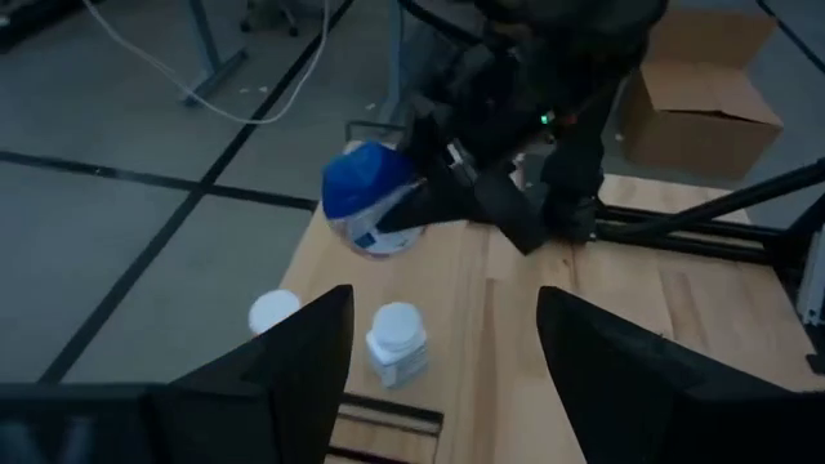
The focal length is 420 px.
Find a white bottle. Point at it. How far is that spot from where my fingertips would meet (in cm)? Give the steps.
Where the fingertips would meet: pixel (454, 309), depth: about 11.0 cm
White bottle: pixel (396, 337), depth: about 33.9 cm
Forward = object depth - fingertip depth = 33.9 - 11.0 = 22.9 cm
Right of the fingertips: about -2.5 cm
Down from the fingertips: about 6.3 cm
Distance = sqrt(forward^2 + right^2 + down^2) = sqrt(22.9^2 + (-2.5)^2 + 6.3^2) = 23.9 cm
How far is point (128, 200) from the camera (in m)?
1.944
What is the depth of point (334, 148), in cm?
226.2
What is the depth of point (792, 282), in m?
0.666
